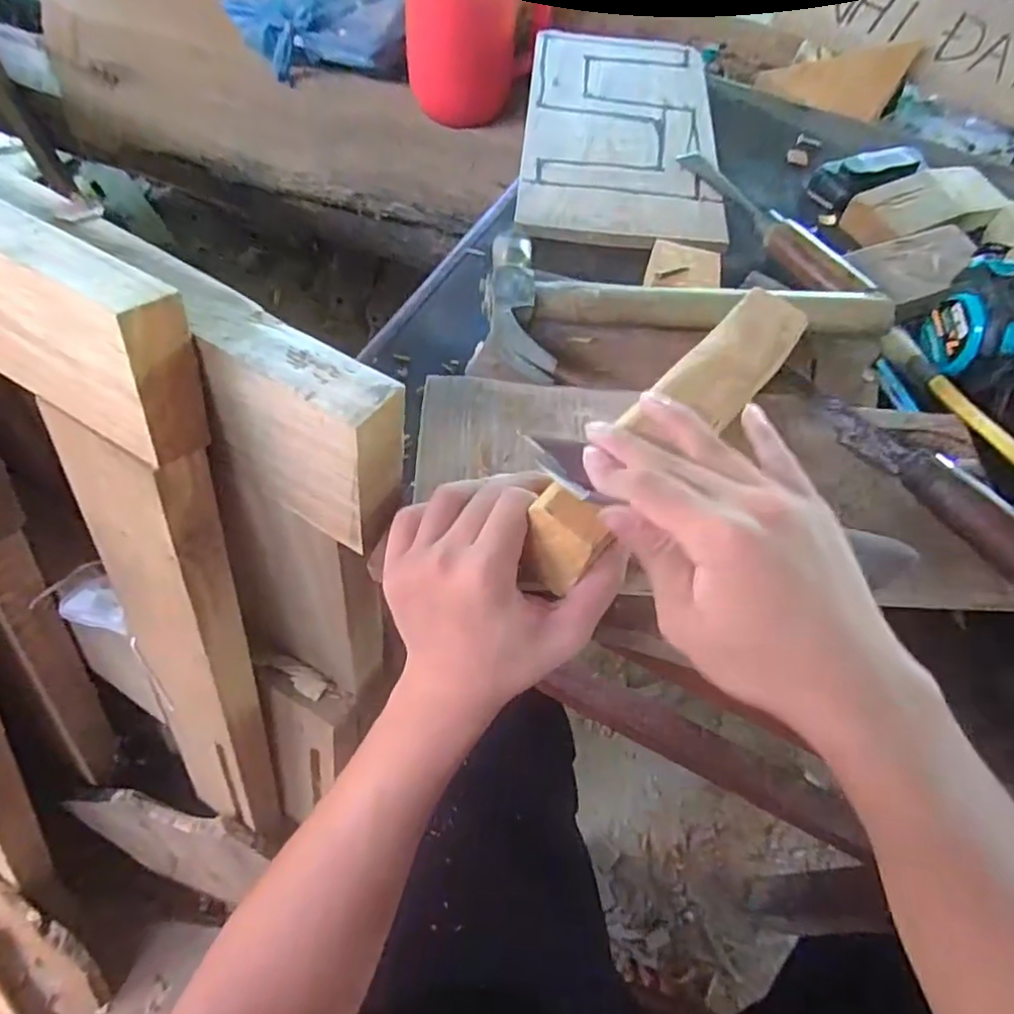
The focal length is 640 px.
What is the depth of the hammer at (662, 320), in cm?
43.4
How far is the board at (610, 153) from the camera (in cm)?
59.8
